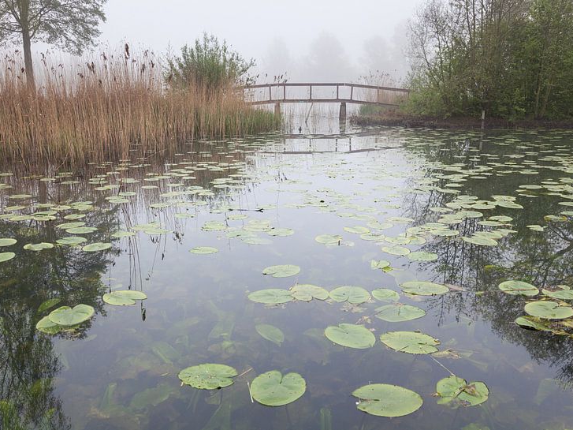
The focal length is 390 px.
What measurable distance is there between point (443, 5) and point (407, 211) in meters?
8.69

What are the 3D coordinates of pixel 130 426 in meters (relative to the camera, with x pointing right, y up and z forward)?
(-0.35, -0.47, 0.87)

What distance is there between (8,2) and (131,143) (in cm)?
1210

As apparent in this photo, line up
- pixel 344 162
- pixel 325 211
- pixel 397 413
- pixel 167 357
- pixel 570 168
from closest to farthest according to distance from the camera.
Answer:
1. pixel 397 413
2. pixel 167 357
3. pixel 325 211
4. pixel 570 168
5. pixel 344 162

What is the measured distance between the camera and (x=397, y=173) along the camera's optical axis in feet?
12.8

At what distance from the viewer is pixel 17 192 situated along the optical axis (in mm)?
3046

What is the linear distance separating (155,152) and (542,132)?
7.42m

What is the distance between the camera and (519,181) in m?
3.46

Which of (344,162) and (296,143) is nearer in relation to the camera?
(344,162)

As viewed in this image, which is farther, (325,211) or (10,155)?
(10,155)

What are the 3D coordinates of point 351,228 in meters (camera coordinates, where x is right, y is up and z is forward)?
(0.36, -0.07, 2.21)

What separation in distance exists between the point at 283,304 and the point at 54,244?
4.09ft

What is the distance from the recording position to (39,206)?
8.54 ft

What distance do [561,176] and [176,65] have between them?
327 inches

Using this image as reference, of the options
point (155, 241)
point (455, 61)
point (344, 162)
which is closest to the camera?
point (155, 241)

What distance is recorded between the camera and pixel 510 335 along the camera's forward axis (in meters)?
1.21

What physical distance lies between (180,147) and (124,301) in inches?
196

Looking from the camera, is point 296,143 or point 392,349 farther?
point 296,143

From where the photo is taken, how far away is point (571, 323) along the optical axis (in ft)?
4.15

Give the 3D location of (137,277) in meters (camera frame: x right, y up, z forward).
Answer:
(-0.63, -0.26, 1.63)

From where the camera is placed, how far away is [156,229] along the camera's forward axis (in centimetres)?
216

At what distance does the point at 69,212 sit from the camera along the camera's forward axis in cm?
251

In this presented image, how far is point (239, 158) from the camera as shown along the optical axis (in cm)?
491
